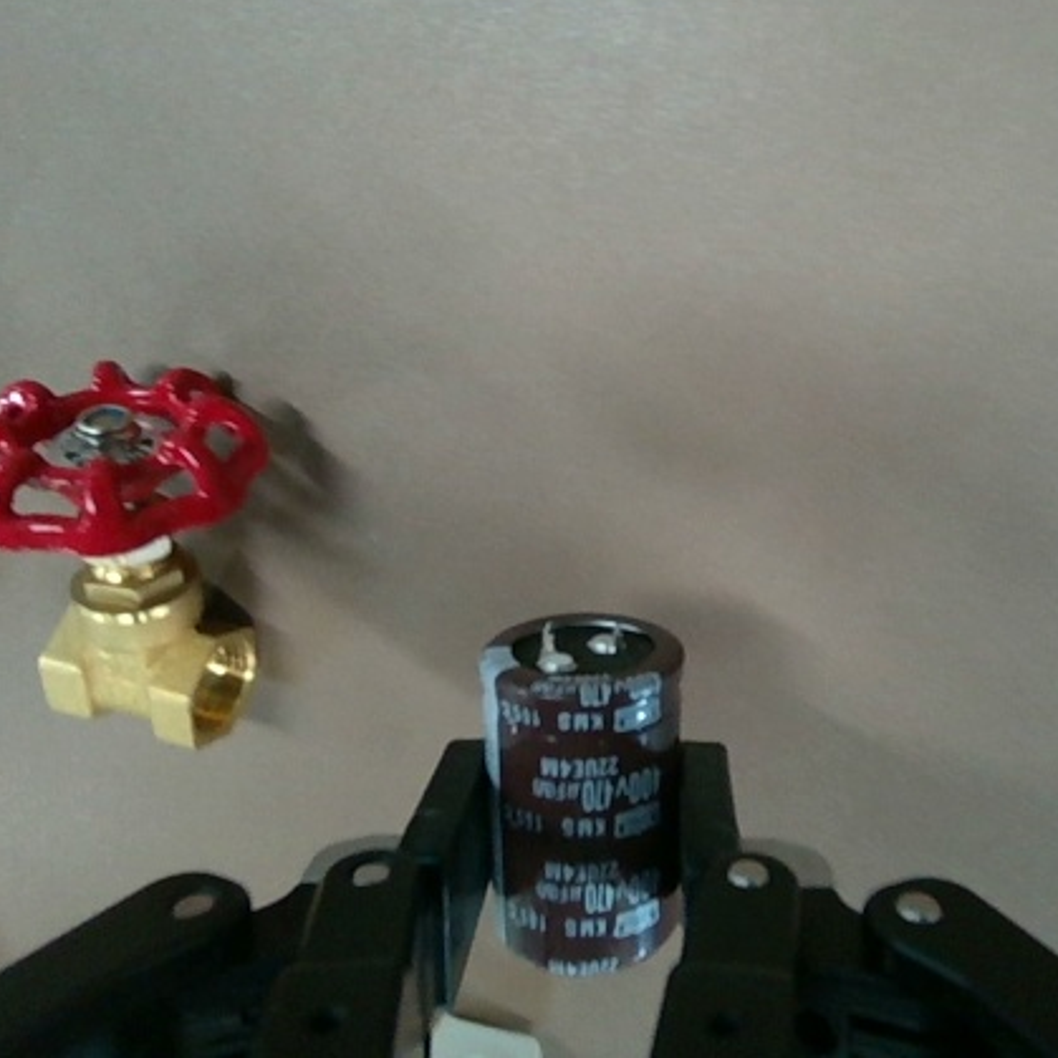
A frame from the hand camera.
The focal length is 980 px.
From the camera's view, which side of the red handwheel should you push, right or left, to slide it toward the dark brown capacitor? -> left
If the arm adds an item to the left end of the row formed by the dark brown capacitor and the red handwheel, which one does it go next to, the dark brown capacitor or the red handwheel? -> the red handwheel
Sweeping upward from the bottom border of the picture, would the dark brown capacitor be reached after the red handwheel? -> no
Does a band rising from the image's bottom edge touch the red handwheel before it touches the dark brown capacitor? -> no
